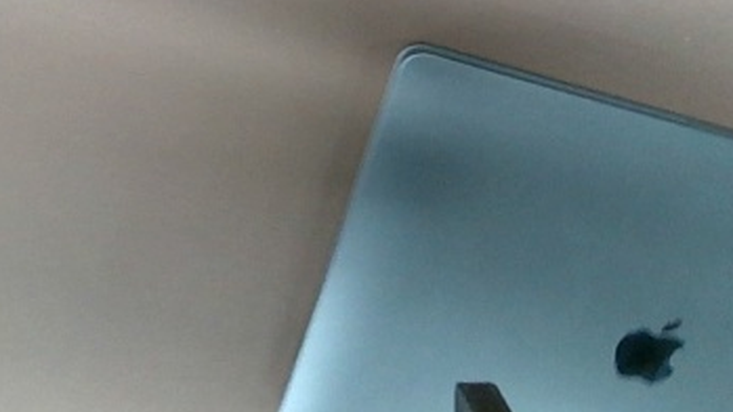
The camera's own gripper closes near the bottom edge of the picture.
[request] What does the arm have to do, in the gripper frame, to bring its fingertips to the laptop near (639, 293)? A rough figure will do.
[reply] Go 18 centimetres to the right, 5 centimetres down and 21 centimetres forward.
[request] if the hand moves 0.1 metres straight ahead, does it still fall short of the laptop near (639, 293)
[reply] yes
